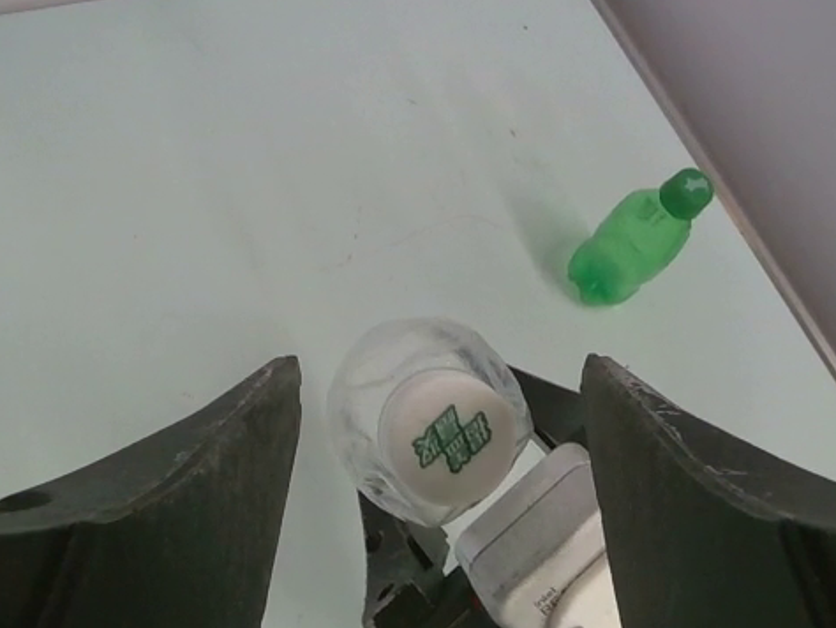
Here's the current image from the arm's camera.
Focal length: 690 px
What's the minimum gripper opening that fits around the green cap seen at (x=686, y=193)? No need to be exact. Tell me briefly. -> Just about 0.03 m.
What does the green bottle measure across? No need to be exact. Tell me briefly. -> 0.06 m or so.
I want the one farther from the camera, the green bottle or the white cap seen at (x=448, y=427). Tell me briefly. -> The green bottle, by depth.
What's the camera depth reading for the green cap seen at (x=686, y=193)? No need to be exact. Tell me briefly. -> Roughly 0.46 m.
